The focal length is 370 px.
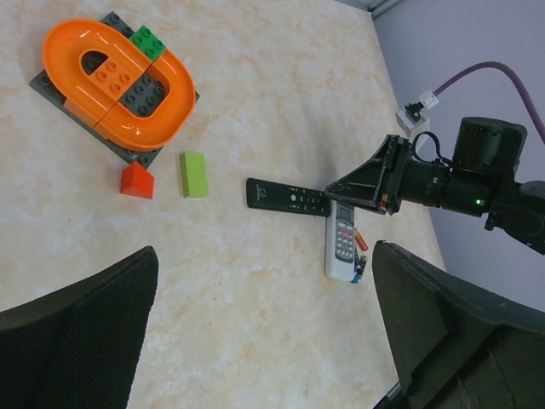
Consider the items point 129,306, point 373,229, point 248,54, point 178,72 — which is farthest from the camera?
point 373,229

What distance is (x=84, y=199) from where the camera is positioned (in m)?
0.345

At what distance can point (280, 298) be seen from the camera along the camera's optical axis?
0.480 m

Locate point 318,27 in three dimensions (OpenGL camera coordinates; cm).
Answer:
(8.5, 32.5, -67.4)

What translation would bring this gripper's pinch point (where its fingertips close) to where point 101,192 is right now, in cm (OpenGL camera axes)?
(-16.6, 3.1, -20.8)

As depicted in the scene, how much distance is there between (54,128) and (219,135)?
0.187m

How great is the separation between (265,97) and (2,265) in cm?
38.2

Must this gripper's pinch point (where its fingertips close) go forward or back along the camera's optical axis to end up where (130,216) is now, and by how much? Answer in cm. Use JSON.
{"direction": "forward", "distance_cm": 22.2}

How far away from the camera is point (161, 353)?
364 mm

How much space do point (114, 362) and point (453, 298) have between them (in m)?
0.094

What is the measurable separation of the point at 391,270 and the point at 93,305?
0.097 meters

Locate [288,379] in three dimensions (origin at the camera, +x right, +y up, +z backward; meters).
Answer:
(0.020, -0.220, -0.461)

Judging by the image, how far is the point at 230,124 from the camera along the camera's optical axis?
1.590ft

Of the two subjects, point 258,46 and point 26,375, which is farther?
point 258,46

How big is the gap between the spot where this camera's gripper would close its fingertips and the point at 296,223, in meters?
0.382

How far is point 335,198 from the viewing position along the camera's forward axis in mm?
531

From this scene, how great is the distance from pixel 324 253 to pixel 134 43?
0.371 meters

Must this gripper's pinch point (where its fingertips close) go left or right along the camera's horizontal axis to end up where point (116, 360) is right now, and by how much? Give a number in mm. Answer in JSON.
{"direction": "left", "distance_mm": 44}

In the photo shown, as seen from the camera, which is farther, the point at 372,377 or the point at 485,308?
the point at 372,377

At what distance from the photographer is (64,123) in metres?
0.347

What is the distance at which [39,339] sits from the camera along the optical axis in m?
0.069

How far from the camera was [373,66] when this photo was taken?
2.564 feet

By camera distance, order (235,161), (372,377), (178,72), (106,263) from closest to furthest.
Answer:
(106,263)
(178,72)
(235,161)
(372,377)

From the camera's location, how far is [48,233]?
1.048 feet

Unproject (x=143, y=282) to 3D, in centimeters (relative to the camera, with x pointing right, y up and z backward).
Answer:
(-4.5, -2.7, -12.7)

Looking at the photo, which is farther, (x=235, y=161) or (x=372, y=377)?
(x=372, y=377)

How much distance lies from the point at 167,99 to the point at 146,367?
10.86 inches
